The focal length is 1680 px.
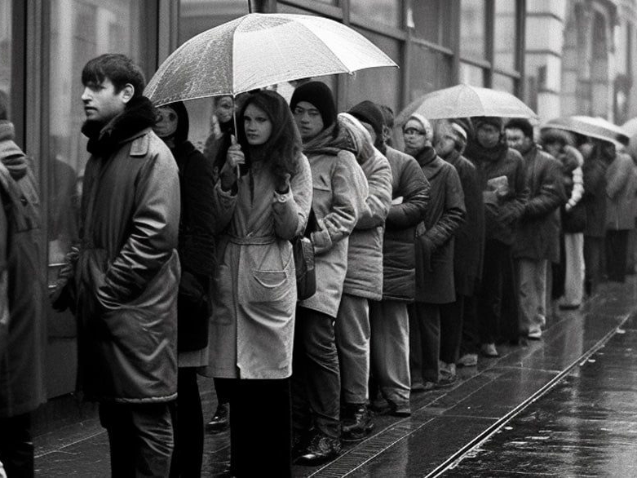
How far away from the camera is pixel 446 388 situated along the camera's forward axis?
422 inches

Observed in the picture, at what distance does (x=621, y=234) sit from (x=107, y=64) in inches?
625

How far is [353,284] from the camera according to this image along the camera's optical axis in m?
8.71

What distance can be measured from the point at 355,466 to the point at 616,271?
1373 cm

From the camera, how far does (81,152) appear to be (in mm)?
9393

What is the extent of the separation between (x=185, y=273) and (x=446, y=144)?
193 inches

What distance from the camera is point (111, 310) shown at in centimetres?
602

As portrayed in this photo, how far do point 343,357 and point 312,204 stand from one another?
101 centimetres

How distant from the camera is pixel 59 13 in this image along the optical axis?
9096 mm

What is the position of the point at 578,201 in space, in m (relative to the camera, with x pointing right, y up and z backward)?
(2.62, 0.37, -16.89)

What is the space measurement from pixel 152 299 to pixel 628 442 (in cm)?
354

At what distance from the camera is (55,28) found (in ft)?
29.7

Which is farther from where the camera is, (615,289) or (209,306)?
(615,289)

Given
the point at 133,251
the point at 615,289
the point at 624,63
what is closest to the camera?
the point at 133,251

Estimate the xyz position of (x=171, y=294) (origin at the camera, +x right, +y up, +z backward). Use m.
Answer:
(-0.54, -0.20, -6.20)

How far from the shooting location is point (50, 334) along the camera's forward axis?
8862 mm

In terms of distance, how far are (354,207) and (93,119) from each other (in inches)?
86.0

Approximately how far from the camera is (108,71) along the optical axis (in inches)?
243

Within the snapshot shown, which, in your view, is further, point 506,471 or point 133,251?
point 506,471

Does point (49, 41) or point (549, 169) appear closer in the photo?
point (49, 41)

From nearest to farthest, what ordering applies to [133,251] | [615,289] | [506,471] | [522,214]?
[133,251] → [506,471] → [522,214] → [615,289]

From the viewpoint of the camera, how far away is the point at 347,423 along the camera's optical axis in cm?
862

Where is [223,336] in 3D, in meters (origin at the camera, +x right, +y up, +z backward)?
(-0.40, -0.41, -7.13)
